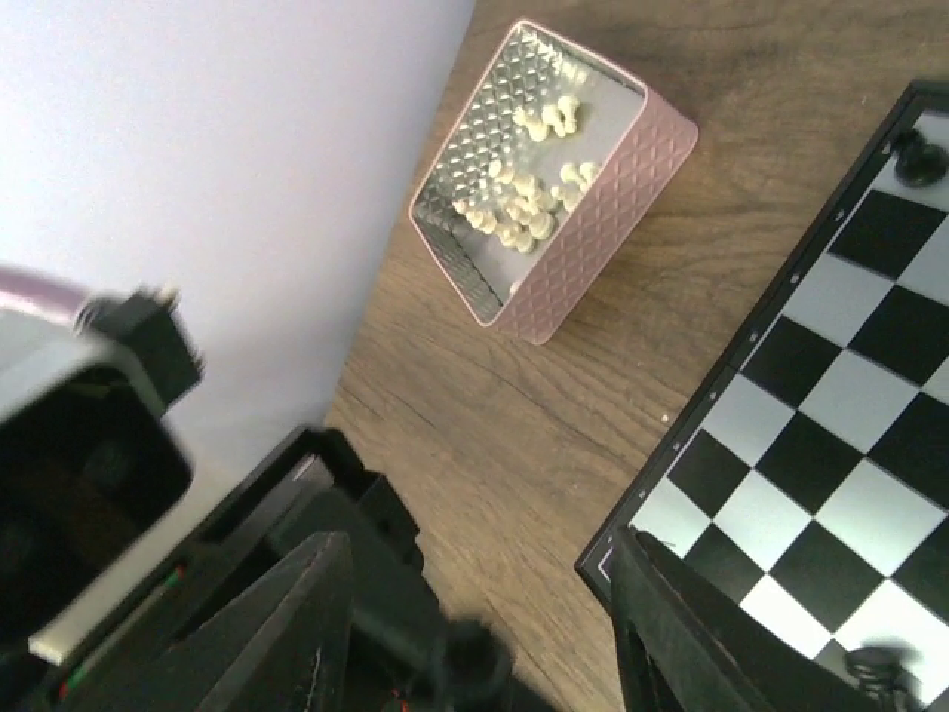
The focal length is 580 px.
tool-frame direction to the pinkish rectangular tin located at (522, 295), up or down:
down
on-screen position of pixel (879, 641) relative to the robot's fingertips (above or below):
below
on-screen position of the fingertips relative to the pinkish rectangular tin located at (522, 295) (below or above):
below
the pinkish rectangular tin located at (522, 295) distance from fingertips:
11.0 inches
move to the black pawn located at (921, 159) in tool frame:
right 6.9 inches, up 1.8 inches, forward 6.7 inches
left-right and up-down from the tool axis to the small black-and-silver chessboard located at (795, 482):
right 5.3 inches, down 3.2 inches
